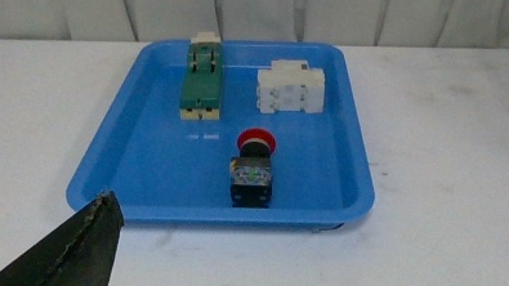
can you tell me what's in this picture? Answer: a blue tray on a pale surface holds a green and cream object, a white blocky object and a black object with a red round part, with something dark poking in at the lower left.
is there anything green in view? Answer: yes, there's a green object with cream parts.
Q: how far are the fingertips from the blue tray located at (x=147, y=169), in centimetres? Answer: 43.1 cm.
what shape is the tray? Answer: it's a rectangle with rounded corners.
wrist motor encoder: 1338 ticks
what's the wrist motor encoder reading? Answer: 1338 ticks
